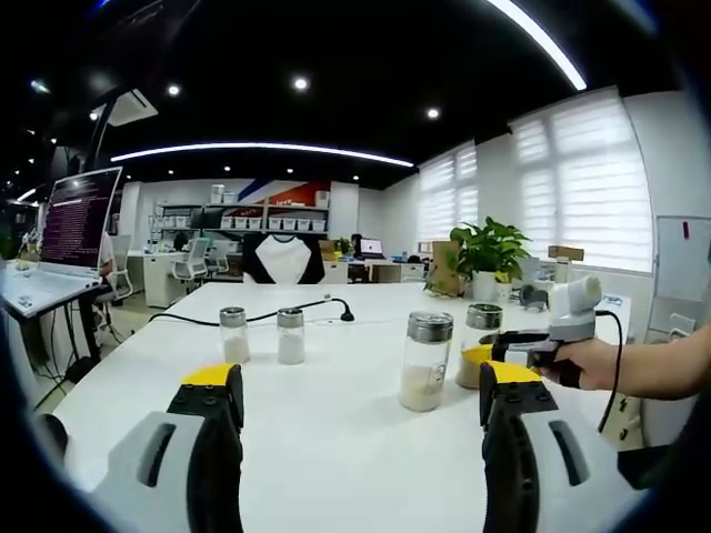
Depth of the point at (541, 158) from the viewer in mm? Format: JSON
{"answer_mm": 1825}
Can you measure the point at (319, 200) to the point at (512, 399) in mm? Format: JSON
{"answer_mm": 5420}
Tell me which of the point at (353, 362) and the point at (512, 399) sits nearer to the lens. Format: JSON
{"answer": "point at (512, 399)"}
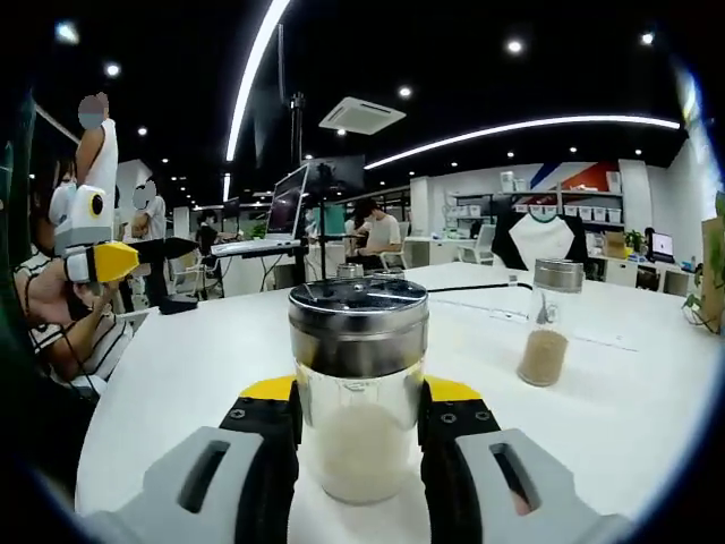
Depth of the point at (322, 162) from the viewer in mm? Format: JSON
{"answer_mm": 1870}
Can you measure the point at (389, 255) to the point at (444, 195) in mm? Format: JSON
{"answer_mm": 4223}
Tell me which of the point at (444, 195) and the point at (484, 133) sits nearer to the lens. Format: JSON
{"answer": "point at (484, 133)"}
